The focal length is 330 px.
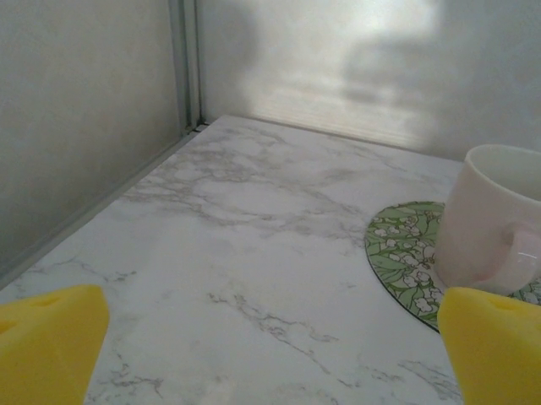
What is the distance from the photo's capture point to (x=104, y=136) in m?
0.375

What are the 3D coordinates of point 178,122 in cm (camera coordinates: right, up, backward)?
(-14.2, 12.3, -51.9)

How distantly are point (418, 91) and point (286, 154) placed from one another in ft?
0.635

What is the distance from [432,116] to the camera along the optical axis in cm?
44.6

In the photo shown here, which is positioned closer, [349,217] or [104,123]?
[349,217]

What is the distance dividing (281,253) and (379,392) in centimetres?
12.8

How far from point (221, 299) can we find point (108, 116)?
0.848 feet

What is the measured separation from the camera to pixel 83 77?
330mm

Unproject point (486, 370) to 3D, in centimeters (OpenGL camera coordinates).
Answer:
(5.1, -4.0, -7.6)

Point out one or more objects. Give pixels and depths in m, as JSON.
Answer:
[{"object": "white cup", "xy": [494, 223], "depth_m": 0.207}, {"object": "green floral coaster", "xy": [401, 257], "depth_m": 0.291}]

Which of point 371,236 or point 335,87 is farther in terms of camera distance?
point 335,87

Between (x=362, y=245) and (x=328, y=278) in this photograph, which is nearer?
(x=328, y=278)

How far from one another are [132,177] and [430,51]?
1.292ft

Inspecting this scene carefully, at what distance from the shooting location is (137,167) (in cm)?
41.5

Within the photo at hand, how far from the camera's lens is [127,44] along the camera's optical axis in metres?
0.376

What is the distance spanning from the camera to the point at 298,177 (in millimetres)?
392

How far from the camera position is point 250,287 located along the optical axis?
10.12 inches

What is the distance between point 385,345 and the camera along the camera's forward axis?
224mm
